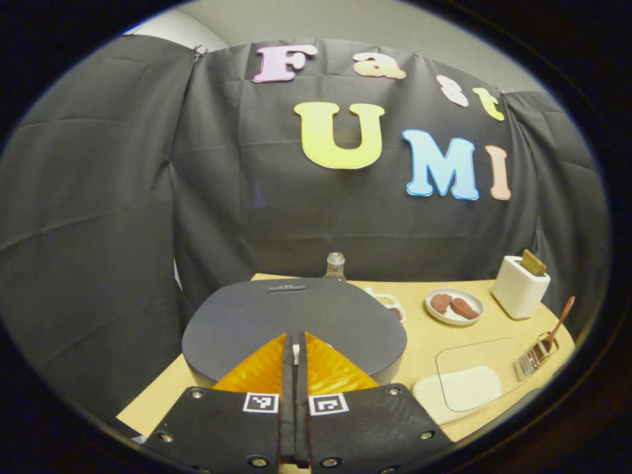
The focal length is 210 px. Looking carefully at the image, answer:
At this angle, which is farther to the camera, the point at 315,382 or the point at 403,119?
the point at 403,119

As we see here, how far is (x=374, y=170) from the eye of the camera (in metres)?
0.71

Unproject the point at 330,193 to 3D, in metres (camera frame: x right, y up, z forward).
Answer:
(0.052, 0.173, 0.729)

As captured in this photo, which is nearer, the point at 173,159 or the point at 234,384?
the point at 234,384

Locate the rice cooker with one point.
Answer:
[296, 322]

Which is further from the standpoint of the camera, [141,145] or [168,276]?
[168,276]

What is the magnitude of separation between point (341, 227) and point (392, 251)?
9.18 inches

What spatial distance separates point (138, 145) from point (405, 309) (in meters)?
1.12

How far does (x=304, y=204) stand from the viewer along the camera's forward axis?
29.10 inches

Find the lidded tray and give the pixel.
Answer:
(467, 385)

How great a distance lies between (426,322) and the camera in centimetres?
46.5

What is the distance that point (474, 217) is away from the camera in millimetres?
741

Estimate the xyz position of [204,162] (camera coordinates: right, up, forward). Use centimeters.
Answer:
(-43.6, 34.0, 70.0)

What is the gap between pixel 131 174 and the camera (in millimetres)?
507

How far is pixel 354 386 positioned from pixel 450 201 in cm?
88.5

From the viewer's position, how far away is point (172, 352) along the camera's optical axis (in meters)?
0.64

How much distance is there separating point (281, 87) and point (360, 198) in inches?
23.98

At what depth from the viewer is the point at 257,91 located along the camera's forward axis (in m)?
0.64

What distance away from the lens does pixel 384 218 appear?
2.486 ft
